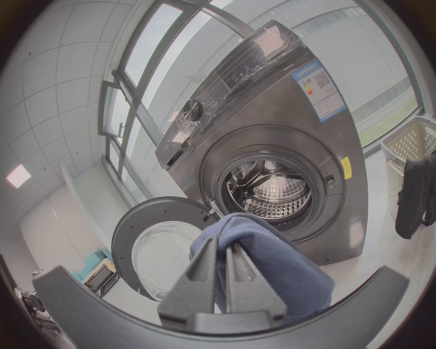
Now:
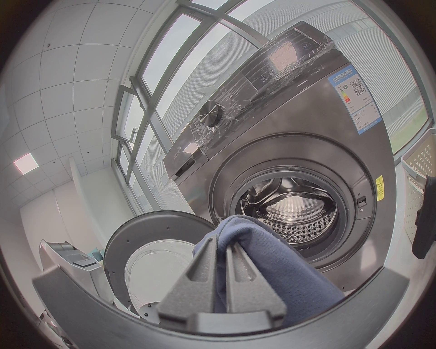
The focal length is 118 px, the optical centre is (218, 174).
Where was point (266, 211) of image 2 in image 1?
[253, 192]
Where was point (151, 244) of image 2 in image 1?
[152, 227]
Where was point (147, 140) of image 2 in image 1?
[135, 133]
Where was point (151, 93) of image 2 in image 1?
[135, 86]
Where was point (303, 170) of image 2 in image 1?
[273, 154]
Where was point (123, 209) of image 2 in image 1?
[119, 205]
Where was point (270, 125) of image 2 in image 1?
[242, 118]
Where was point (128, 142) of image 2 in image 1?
[116, 137]
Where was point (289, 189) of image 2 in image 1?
[272, 170]
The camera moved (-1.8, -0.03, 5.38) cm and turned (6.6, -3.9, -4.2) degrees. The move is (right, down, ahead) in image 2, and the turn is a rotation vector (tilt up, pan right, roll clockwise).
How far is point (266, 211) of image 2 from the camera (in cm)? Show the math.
In image 1: (253, 192)
Lens distortion: small
Without the rotation = (253, 192) rotated by (-6.6, 3.9, 4.2) degrees = (261, 210)
Disparity in x = 261 - 266 = -5 px, too small to triangulate
Depth ≈ 60.9 cm
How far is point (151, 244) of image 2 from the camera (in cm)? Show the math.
In image 1: (152, 227)
Lens distortion: too large to triangulate
Depth ≈ 27.9 cm
